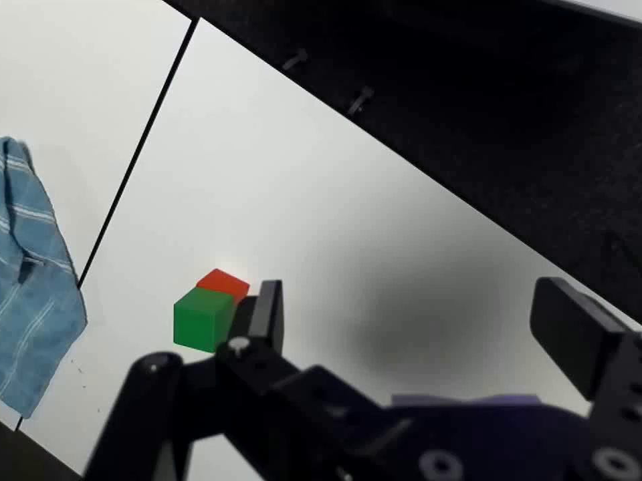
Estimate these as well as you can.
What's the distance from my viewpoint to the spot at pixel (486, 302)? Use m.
It's about 0.507 m away.
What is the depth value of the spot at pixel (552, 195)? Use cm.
Maybe 123.2 cm.
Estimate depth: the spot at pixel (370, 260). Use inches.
It's roughly 20.7 in from the lens.
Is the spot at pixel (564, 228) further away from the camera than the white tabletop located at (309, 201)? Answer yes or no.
yes
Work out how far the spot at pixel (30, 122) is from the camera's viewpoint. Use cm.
Maybe 58.2 cm.
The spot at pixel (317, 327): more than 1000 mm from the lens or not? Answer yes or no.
no
